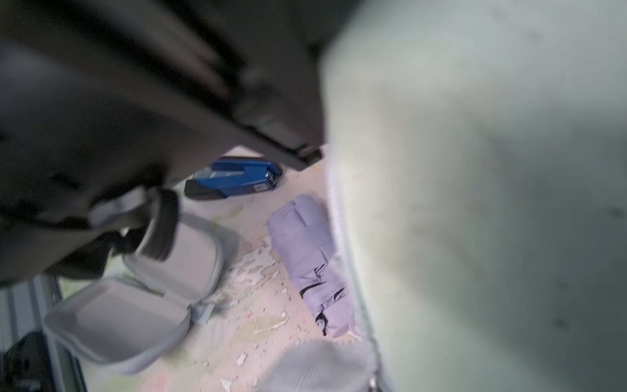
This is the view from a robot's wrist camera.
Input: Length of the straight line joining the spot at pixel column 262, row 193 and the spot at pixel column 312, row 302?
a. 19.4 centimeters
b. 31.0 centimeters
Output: a
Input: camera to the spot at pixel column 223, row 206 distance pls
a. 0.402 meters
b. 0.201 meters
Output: a
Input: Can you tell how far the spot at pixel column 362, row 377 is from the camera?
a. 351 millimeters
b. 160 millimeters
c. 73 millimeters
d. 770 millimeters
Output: c
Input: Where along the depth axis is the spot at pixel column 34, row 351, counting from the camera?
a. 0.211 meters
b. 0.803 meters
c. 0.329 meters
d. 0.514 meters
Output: c
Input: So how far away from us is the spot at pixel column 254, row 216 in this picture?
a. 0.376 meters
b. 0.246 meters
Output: a
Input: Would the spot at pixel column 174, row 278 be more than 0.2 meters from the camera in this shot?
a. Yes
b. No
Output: a
